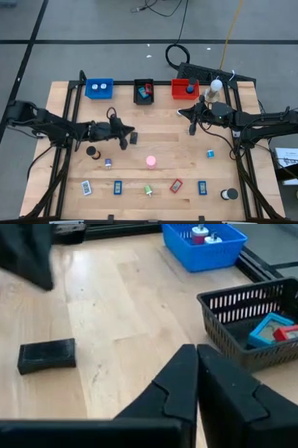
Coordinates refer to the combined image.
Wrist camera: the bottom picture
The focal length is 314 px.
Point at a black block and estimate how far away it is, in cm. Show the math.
Position in the image: (47, 356)
Endpoints: (17, 360), (75, 352)
Apparent span = √((75 − 17)² + (360 − 352)²) = 59 px
True span ≈ 6.2 cm
Depth = focal length × true span / apparent span = 314 × 6.2 / 59 = 33.0 cm
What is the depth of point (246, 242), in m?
2.62
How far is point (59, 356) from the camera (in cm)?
34.7
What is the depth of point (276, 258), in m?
2.42
